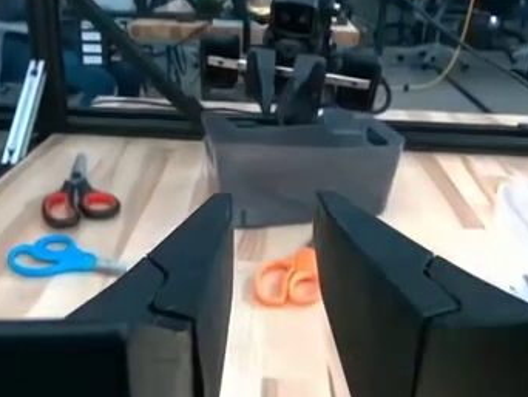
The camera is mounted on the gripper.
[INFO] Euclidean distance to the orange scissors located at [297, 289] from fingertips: 13 in
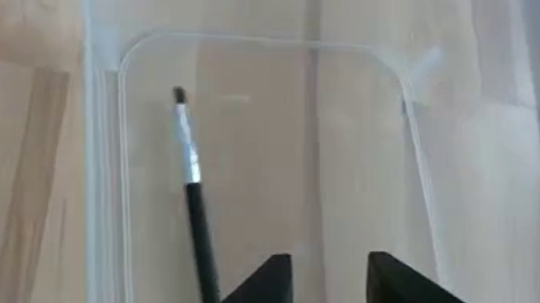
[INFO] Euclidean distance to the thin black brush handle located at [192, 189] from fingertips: 3 in
